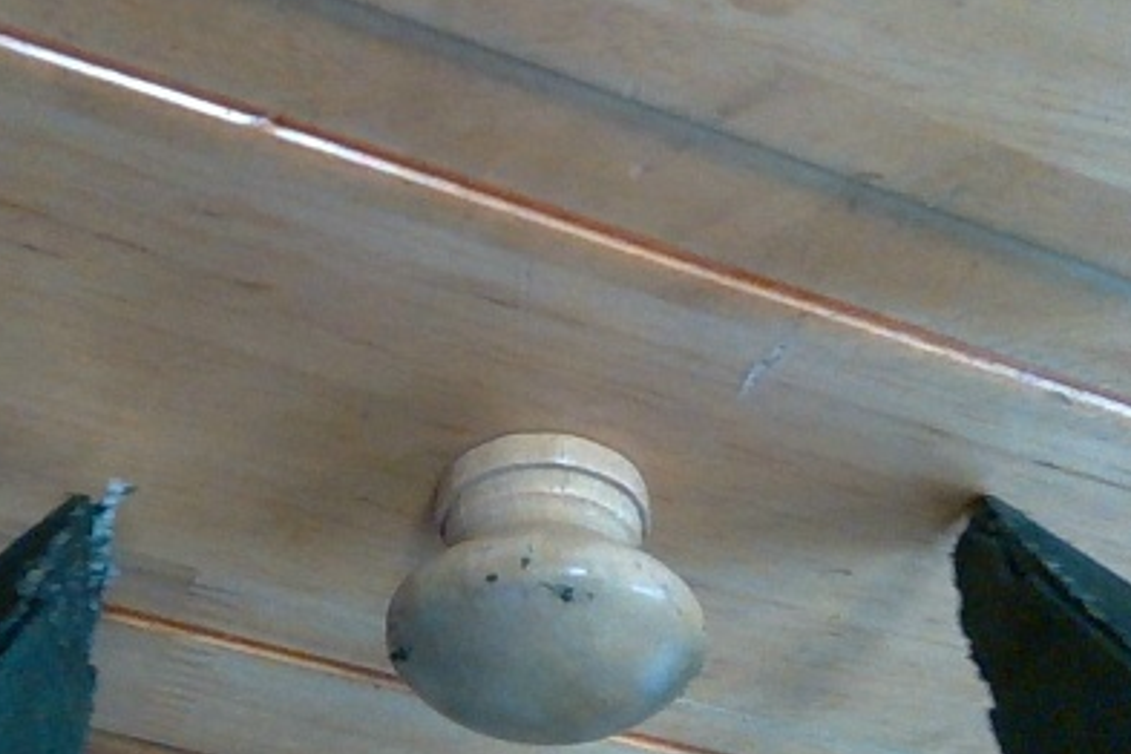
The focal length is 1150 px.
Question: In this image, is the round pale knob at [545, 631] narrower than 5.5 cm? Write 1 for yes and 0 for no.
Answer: 1

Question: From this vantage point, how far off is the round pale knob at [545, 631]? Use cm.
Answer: 8.6 cm

